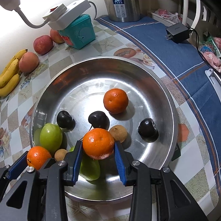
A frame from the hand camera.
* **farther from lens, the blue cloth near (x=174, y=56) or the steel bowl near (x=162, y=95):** The blue cloth
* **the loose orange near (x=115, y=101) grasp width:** 3.6cm
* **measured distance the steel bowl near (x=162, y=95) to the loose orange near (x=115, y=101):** 6.8cm
